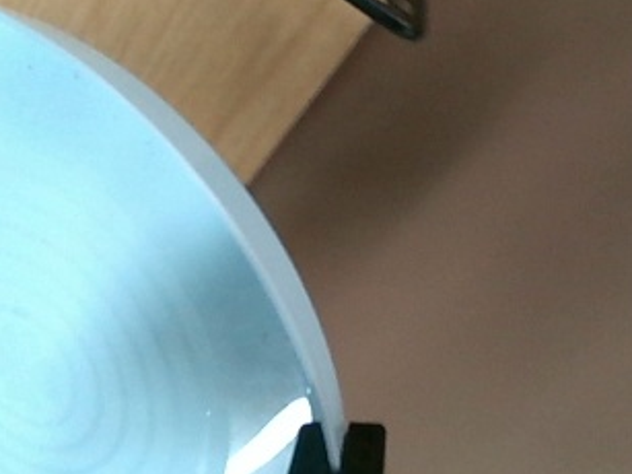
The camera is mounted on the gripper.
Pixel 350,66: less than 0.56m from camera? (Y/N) Y
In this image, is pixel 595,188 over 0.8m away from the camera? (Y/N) N
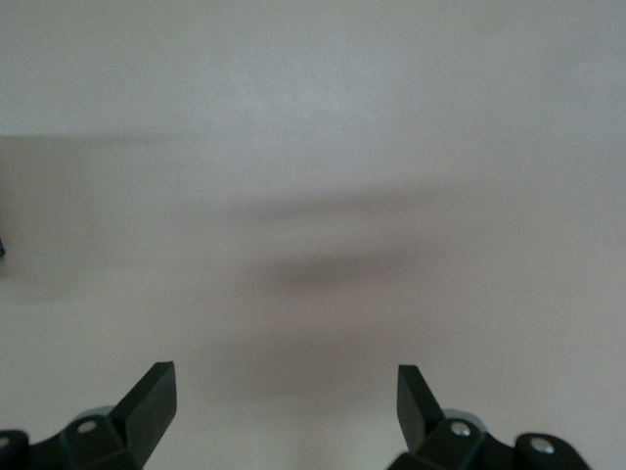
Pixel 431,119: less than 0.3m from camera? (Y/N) N
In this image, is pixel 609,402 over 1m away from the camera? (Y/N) N
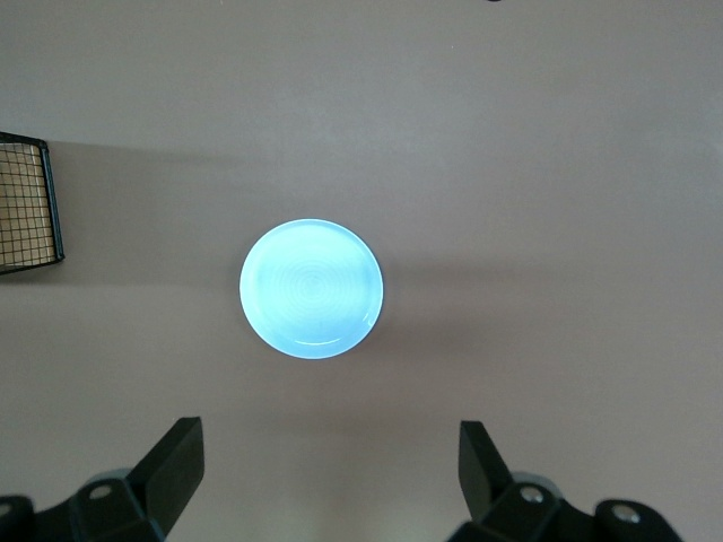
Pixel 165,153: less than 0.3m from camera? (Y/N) N
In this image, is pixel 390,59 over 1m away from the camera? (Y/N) N
